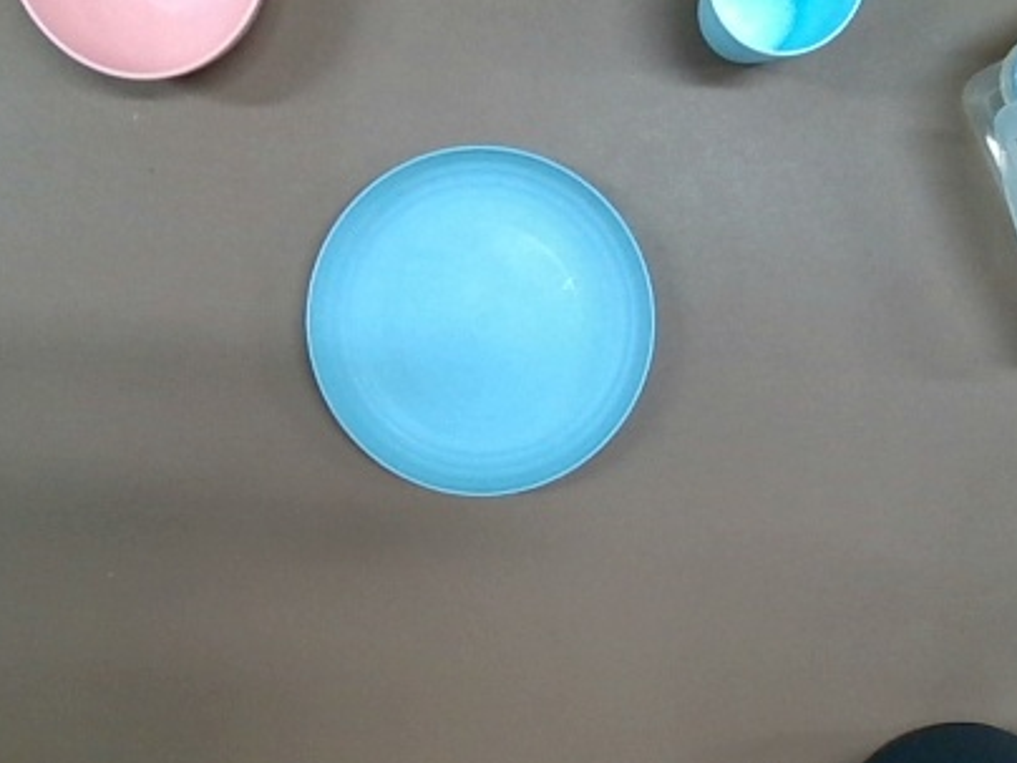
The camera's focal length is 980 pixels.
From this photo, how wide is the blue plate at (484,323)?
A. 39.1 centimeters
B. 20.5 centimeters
B.
